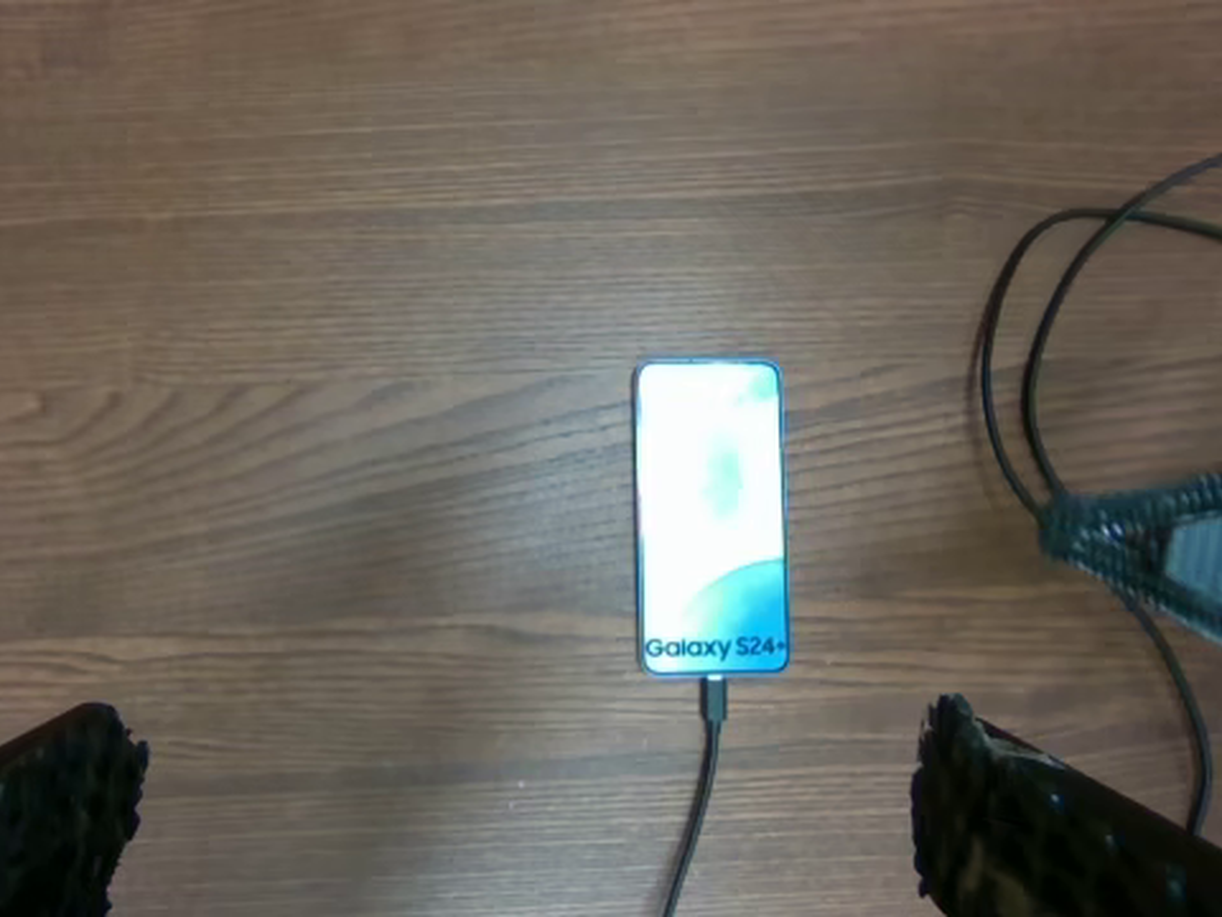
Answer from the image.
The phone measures 7 cm across.
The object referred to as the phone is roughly 16 cm long.
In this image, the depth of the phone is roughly 41 cm.
